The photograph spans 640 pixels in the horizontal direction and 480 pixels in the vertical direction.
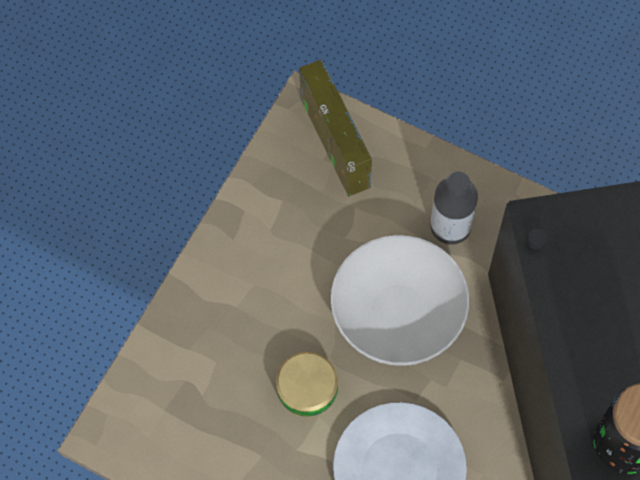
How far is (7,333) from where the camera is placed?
9.050 ft

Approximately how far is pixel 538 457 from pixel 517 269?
10.07 inches

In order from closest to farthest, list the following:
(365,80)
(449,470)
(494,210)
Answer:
(449,470)
(494,210)
(365,80)

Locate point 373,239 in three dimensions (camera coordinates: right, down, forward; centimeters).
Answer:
(7.8, -0.1, 202.5)

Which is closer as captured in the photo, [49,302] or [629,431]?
[629,431]

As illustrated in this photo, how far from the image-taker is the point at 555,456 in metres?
1.711

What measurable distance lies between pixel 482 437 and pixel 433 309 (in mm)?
195

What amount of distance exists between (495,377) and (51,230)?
1.222 m

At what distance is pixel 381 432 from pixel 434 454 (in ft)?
0.255

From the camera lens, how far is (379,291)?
1.988 meters

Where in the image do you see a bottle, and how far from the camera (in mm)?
(453, 209), 1919 mm

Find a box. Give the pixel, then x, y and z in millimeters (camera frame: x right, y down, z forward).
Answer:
(335, 128), at (22, -159, 1987)

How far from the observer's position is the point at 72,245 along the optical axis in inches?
111.47

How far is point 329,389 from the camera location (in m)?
1.900

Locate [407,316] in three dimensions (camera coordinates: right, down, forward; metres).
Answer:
(0.124, 0.108, 1.973)

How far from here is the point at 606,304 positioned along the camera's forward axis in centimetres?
172.1

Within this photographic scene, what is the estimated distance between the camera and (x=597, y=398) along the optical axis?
5.490 ft

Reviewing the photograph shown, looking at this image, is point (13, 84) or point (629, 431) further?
point (13, 84)

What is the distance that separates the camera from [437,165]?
2.070 m
